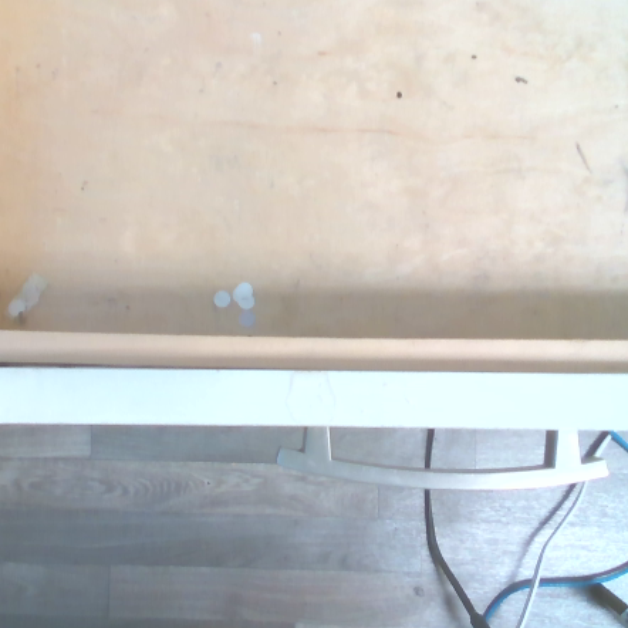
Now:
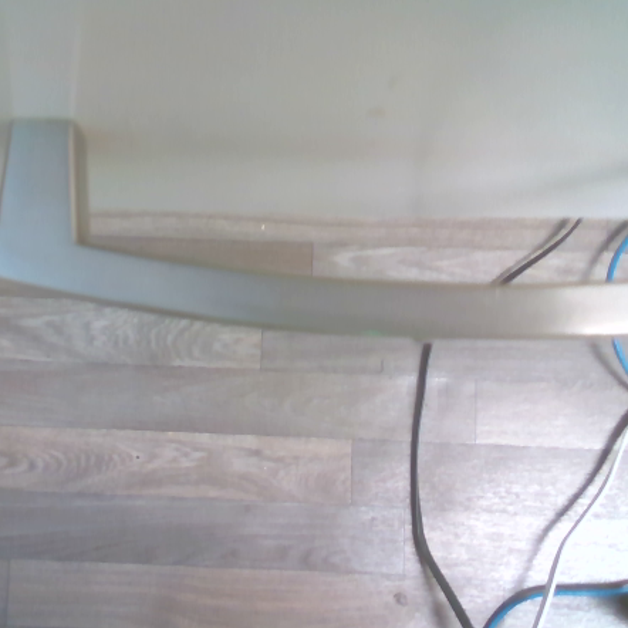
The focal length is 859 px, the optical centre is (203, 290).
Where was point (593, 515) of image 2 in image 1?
[568, 523]
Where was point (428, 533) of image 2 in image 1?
[439, 540]
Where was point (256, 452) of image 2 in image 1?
[302, 478]
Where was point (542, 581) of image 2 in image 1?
[529, 576]
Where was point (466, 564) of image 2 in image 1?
[470, 563]
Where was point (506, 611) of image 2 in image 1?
[502, 600]
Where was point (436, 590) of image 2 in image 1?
[447, 584]
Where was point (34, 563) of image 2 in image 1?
[129, 568]
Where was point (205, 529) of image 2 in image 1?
[263, 539]
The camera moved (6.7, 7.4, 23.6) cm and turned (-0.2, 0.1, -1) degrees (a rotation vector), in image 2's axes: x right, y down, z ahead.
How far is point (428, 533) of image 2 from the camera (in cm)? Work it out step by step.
In image 1: (439, 540)
Lens distortion: small
Without the rotation = (439, 540) rotated by (0.2, -0.1, 1) degrees = (433, 541)
Disparity in y = 541 - 533 = 8 px, too small to triangulate
Depth by eye ≈ 85.7 cm
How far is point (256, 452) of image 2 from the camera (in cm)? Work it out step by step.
In image 1: (302, 478)
Lens distortion: small
Without the rotation = (302, 478) rotated by (0.2, -0.1, 1) degrees = (297, 477)
Disparity in x = 297 - 256 = 41 px
Pixels from centre = 297 - 203 = 94 px
Depth = (focal length * move right - pixels from centre * move ahead) / disparity = (859 * 6.7 - 94 * 23.6) / 41 = (5755.3 - 2218.4) / 41 = 3536.9 / 41 = 86.3 cm
